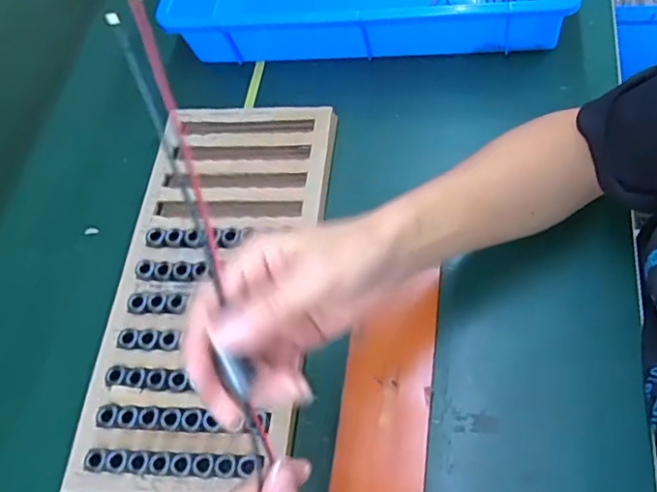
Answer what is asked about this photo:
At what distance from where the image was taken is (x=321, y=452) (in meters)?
0.49

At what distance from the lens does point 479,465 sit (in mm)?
451

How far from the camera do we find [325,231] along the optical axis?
35.7cm

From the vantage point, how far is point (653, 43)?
941 millimetres

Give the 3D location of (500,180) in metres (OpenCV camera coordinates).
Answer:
(0.124, -0.048, 0.403)

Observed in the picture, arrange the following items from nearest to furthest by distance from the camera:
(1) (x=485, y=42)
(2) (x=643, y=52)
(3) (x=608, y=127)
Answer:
(3) (x=608, y=127), (1) (x=485, y=42), (2) (x=643, y=52)

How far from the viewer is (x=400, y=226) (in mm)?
369

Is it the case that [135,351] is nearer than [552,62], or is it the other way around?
[135,351]

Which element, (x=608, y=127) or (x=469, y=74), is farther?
(x=469, y=74)

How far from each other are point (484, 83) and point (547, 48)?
75mm

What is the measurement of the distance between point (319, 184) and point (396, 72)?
16.6cm

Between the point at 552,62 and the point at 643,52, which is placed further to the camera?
the point at 643,52

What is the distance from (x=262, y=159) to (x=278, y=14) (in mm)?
147

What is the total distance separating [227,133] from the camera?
0.59m

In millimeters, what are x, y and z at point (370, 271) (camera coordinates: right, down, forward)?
(25, 14, 347)

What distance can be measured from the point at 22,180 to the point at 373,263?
47.7cm

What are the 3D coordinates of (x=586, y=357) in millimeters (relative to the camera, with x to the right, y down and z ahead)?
(214, 93, 465)

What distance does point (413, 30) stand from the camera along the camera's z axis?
561mm

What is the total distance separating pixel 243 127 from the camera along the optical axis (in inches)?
23.41

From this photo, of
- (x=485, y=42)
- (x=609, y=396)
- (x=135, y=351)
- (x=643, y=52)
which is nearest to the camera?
(x=609, y=396)

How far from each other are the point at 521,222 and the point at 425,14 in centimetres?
23.7

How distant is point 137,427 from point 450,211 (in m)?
0.30

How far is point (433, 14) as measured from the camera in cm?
53.5
